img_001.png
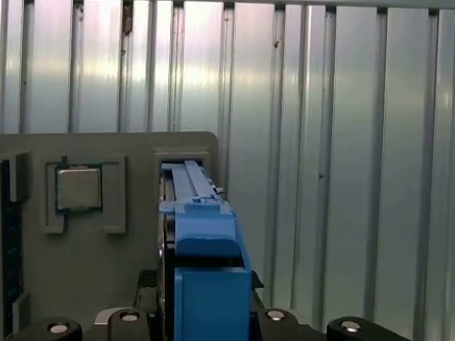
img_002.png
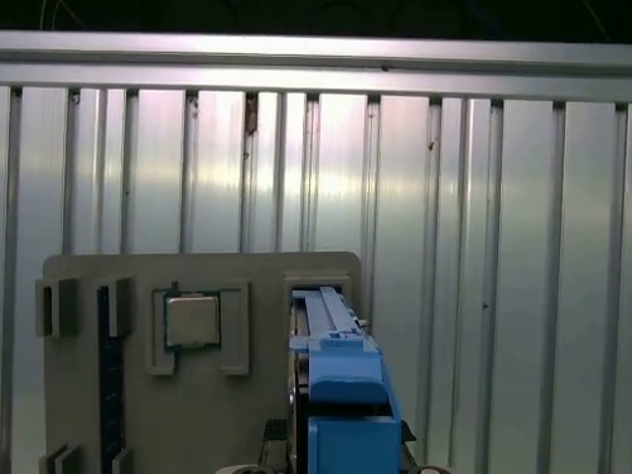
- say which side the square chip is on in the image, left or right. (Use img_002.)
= left
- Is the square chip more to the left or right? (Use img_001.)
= left
